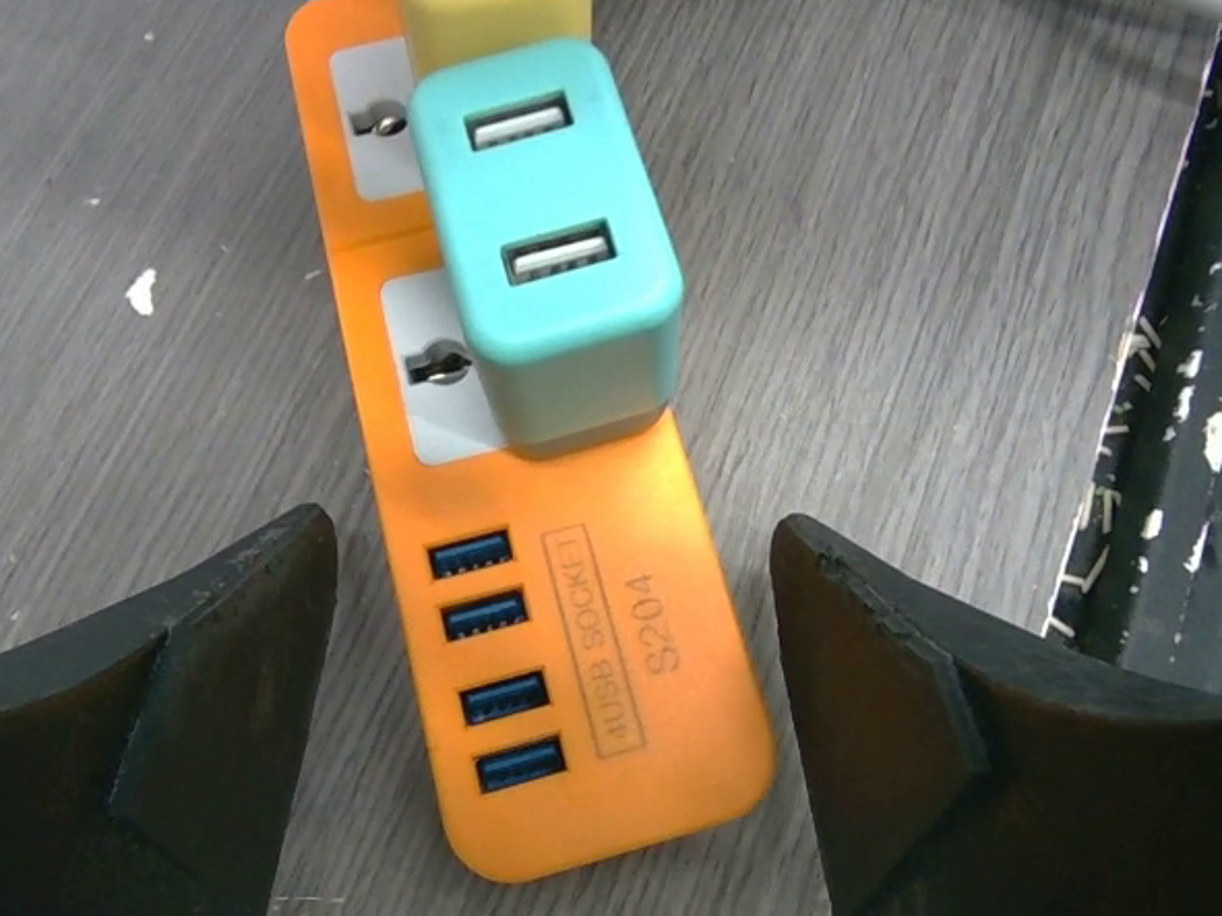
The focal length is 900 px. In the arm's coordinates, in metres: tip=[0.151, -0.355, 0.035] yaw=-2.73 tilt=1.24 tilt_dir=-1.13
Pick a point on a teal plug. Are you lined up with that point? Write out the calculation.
Teal plug: at (548, 234)
Going straight down, the gripper lands at: (550, 532)
Error right in the picture: about 0.006 m
Error up in the picture: about 0.019 m
Picture right, in the arm's axes = (cos(yaw), sin(yaw)) = (cos(-2.73), sin(-2.73)) = (-0.916, -0.400)
Picture up, in the arm's axes = (-sin(yaw), cos(yaw)) = (0.400, -0.916)
Move = error right * picture right + error up * picture up = 0.006 * (-0.916, -0.400) + 0.019 * (0.400, -0.916) = (0.002, -0.020) m
New position = tip + move = (0.151, -0.355) + (0.002, -0.020) = (0.153, -0.375) m
Distance to move = sqrt(0.002^2 + (-0.020)^2) = 0.02010 m
Lined up (within 0.02 m)? 0.02010 >= 0.02, so no
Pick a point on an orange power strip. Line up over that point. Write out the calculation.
Orange power strip: at (621, 730)
Going straight down, the gripper lands at: (550, 532)
Error right in the picture: about 0.012 m
Error up in the picture: about -0.033 m
Picture right, in the arm's axes = (cos(yaw), sin(yaw)) = (cos(-2.73), sin(-2.73)) = (-0.916, -0.400)
Picture up, in the arm's axes = (-sin(yaw), cos(yaw)) = (0.400, -0.916)
Move = error right * picture right + error up * picture up = 0.012 * (-0.916, -0.400) + (-0.033) * (0.400, -0.916) = (-0.024, 0.025) m
New position = tip + move = (0.151, -0.355) + (-0.024, 0.025) = (0.127, -0.330) m
Distance to move = sqrt((-0.024)^2 + 0.025^2) = 0.035 m
Lined up already (within 0.02 m)? 0.035 >= 0.02, so no
